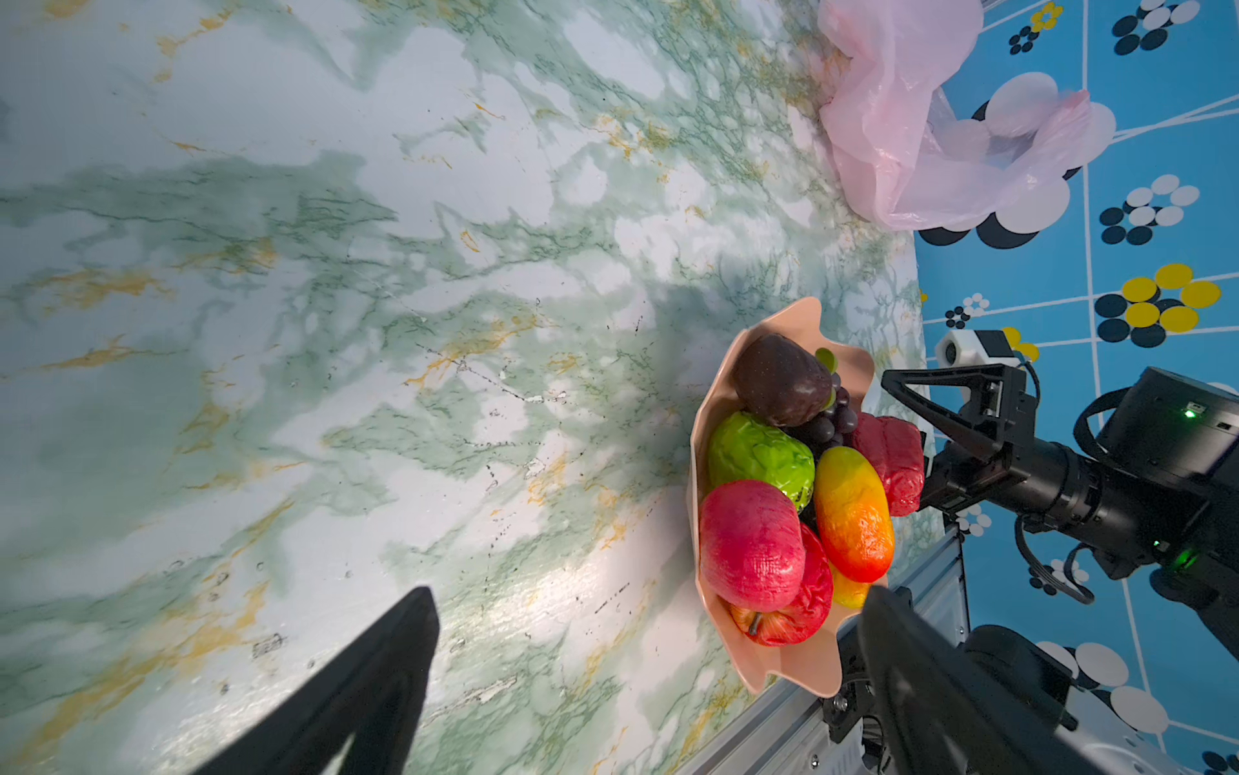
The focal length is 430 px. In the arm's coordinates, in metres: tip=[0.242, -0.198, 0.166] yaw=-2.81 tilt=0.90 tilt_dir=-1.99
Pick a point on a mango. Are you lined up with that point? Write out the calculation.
Mango: pixel (849, 496)
Going straight down, the gripper lands at: (435, 511)
Offset right in the picture ≈ 0.218 m
Offset up in the picture ≈ -0.004 m
Picture right, in the arm's axes = (cos(yaw), sin(yaw)) = (cos(-2.81), sin(-2.81)) = (-0.946, -0.326)
Picture up, in the arm's axes = (-sin(yaw), cos(yaw)) = (0.326, -0.946)
Move = offset right × picture right + offset up × picture up = 0.218 × (-0.946, -0.326) + (-0.004) × (0.326, -0.946) = (-0.208, -0.067) m
New position = tip + move = (0.242, -0.198) + (-0.208, -0.067) = (0.034, -0.265) m
Length of the move = √((-0.208)² + (-0.067)²) = 0.219 m
Lined up (within 0.02 m)? 0.219 ≥ 0.02, so no
